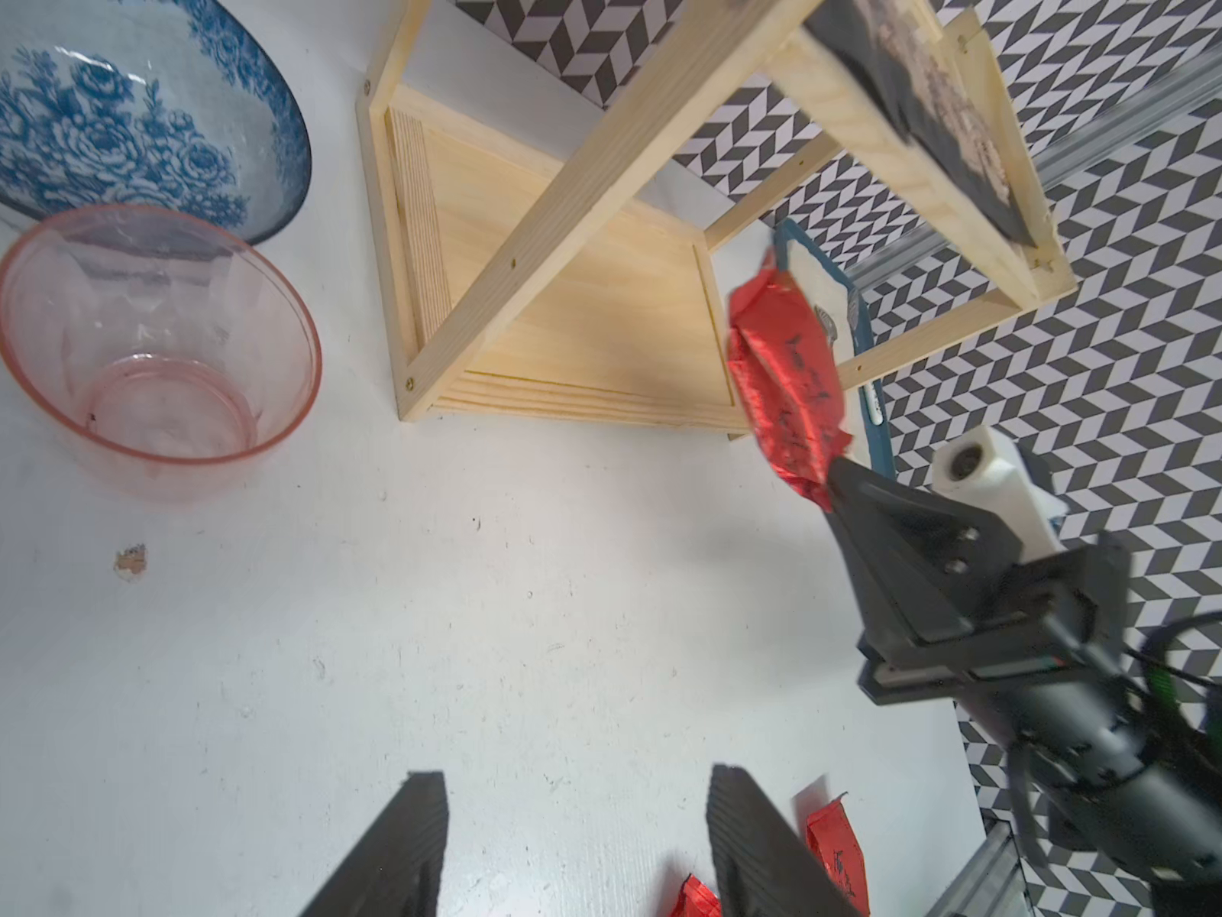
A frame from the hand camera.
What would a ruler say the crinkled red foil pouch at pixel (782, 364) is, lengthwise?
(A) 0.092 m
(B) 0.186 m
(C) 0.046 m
A
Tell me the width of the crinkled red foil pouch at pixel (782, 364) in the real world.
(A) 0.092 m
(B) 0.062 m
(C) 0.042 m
C
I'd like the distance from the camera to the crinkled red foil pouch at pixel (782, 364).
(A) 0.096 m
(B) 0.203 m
B
